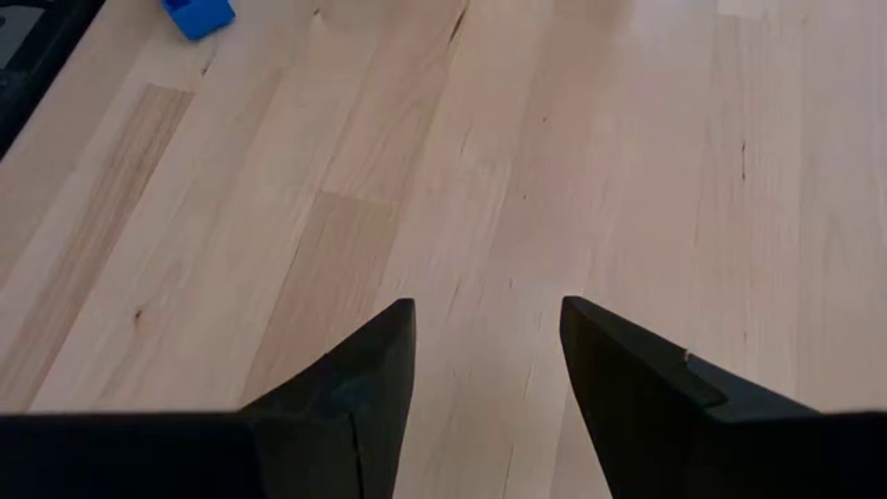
horizontal and vertical TCP correction for the blue block at column 201, row 21 - Left by 0.152 m, then up by 0.090 m.
forward reach from the jaw tips to the blue block at column 201, row 21 - 0.195 m.
